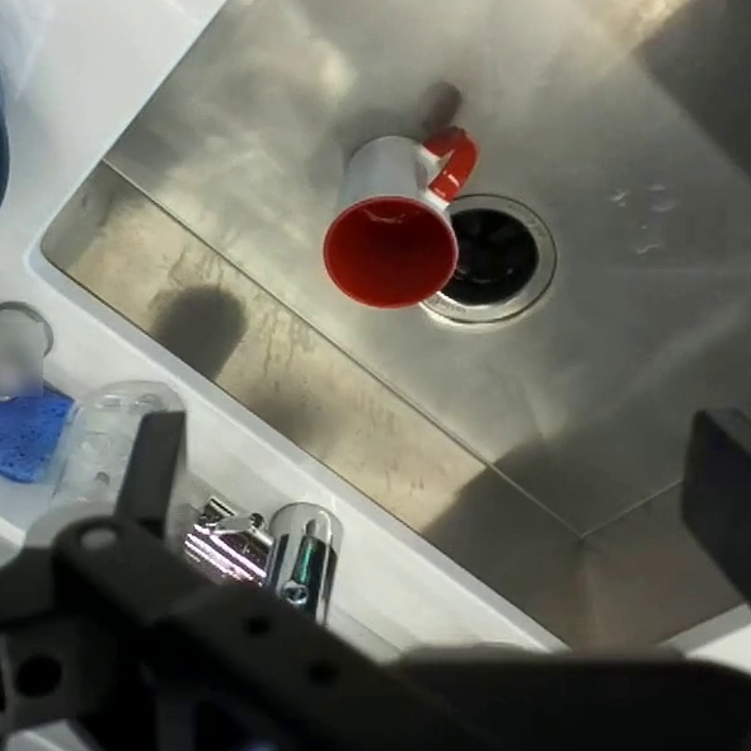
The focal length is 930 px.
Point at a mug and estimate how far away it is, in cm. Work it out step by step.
Location: (392, 239)
Edge pixels: (379, 308), (412, 140)
Size in pixels = √((412 − 379)² + (308 − 140)²) = 171 px
Physical size ≈ 12.6 cm
Distance from the camera = focal length × physical size ÷ size in pixels = 930 × 12.6 ÷ 171 = 68.5 cm
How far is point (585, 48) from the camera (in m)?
0.631
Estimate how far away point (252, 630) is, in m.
0.091
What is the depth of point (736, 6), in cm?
59.7
